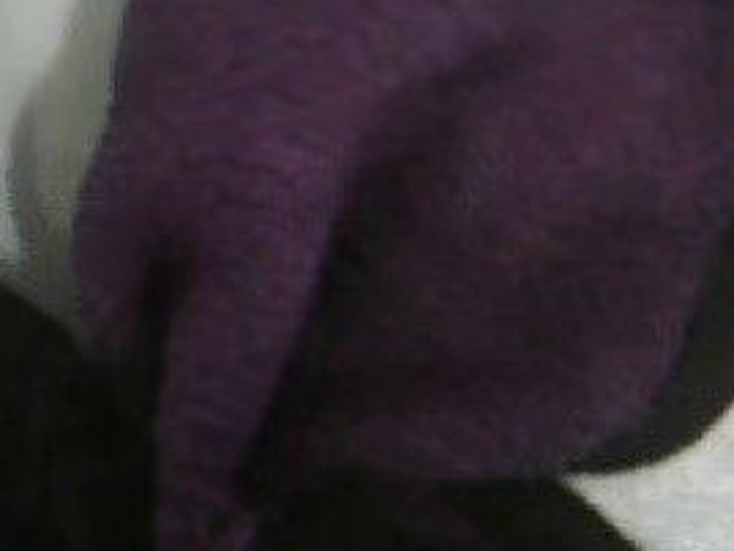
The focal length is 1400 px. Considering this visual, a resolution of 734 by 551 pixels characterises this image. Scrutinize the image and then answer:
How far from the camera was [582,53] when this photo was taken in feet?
0.401

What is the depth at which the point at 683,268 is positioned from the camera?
0.412ft

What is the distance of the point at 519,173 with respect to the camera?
123 millimetres

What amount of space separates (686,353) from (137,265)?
48mm

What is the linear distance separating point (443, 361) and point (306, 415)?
0.013m

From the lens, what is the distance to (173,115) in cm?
11.7

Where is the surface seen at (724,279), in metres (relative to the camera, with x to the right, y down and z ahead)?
(0.030, 0.000, 0.127)

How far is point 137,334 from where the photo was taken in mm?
120

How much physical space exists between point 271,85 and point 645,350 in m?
0.039

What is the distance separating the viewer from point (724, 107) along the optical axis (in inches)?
4.90

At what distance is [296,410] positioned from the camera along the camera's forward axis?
12.0 cm

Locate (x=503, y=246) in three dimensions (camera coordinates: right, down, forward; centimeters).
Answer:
(1.2, -0.2, 12.3)

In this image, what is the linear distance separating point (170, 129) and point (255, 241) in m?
0.012

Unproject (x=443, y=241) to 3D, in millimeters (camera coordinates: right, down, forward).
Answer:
(7, -3, 123)

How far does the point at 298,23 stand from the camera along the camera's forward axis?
0.117 meters

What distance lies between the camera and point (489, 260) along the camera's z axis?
0.123 meters

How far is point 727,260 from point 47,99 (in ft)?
0.200
